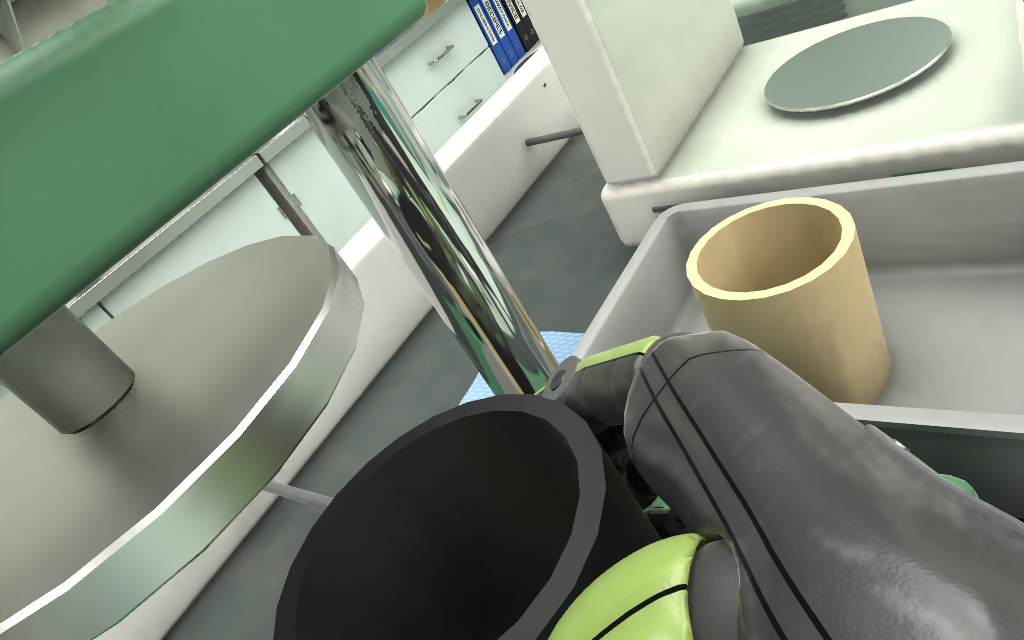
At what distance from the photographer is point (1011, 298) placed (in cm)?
40.3

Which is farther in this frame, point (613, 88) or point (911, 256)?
point (613, 88)

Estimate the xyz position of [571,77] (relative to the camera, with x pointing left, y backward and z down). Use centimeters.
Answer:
(-4.5, -52.9, -18.2)

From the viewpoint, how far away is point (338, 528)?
188 millimetres

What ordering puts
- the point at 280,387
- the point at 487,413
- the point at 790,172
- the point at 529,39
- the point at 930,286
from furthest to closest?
the point at 529,39
the point at 790,172
the point at 930,286
the point at 487,413
the point at 280,387

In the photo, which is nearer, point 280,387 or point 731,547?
point 731,547

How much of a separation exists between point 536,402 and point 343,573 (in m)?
0.069

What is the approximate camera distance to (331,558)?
185 millimetres

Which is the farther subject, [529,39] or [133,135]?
[529,39]

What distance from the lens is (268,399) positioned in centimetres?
12.8

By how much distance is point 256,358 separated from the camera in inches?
5.60

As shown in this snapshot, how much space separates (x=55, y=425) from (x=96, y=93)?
7.3 cm

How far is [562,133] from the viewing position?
2.660 feet

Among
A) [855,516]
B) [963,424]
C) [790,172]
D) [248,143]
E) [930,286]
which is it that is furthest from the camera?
[790,172]

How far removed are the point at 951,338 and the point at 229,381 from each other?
403 millimetres

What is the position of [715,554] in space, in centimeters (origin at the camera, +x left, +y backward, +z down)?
(-2.7, -9.5, 3.2)

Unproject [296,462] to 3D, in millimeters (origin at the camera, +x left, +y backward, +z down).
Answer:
(189, -618, 125)

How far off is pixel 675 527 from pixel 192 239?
187.5cm

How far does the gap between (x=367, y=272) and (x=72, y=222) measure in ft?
1.786

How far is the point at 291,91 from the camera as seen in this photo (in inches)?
6.66

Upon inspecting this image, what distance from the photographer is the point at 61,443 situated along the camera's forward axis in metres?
0.158

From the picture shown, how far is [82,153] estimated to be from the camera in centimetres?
13.6

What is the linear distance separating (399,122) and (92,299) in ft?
5.552
